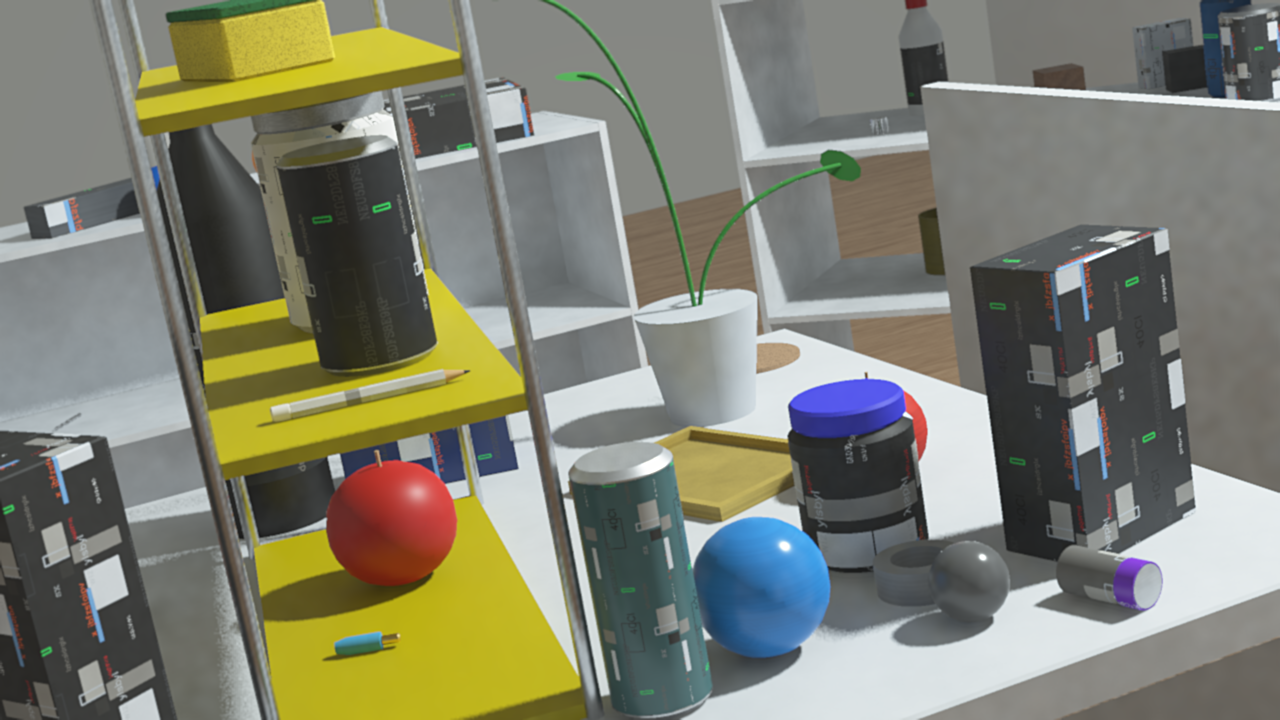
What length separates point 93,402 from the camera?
2464mm

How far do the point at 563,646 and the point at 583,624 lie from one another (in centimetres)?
11.7

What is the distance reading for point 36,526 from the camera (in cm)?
79.0

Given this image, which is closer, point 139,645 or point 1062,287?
point 139,645

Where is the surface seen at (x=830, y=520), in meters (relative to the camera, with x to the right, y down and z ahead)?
(0.110, 0.093, 1.095)

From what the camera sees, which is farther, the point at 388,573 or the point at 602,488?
the point at 388,573

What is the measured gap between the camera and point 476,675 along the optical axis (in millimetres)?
1033

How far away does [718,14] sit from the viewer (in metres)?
2.441

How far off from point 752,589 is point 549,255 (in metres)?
1.735

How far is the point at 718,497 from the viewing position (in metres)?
1.268

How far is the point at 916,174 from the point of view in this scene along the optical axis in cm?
588.1

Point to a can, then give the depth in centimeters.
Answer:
(641,580), 93.4 centimeters

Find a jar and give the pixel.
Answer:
(856, 471)

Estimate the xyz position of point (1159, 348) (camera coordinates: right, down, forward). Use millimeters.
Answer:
(293, -6, 1070)

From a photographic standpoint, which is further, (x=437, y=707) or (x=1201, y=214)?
(x=1201, y=214)

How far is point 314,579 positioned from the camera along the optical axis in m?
1.231

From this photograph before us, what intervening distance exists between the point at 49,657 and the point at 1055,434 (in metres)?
0.542

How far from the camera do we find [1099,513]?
1.050 metres

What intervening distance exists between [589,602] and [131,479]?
1.532m
